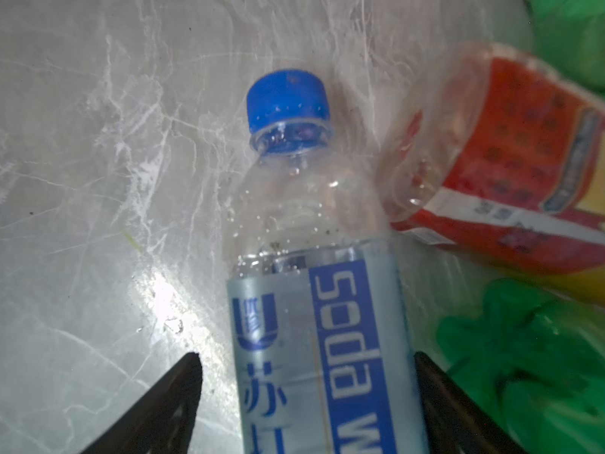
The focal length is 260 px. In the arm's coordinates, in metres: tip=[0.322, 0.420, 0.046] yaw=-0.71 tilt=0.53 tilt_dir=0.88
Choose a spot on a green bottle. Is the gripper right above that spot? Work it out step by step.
Green bottle: pixel (556, 371)
Where the gripper would land: (301, 366)
Offset right in the picture: about 0.075 m
Offset up in the picture: about 0.008 m
Picture right, in the arm's axes = (cos(yaw), sin(yaw)) = (cos(-0.71), sin(-0.71)) = (0.758, -0.652)
Picture up, in the arm's axes = (-sin(yaw), cos(yaw)) = (0.652, 0.758)
Move = offset right * picture right + offset up * picture up = 0.075 * (0.758, -0.652) + 0.008 * (0.652, 0.758) = (0.062, -0.043) m
Goal = tip + move = (0.322, 0.420) + (0.062, -0.043) = (0.384, 0.377) m
Distance to move = sqrt(0.062^2 + (-0.043)^2) = 0.075 m
Lined up (within 0.02 m)? 0.075 >= 0.02, so no
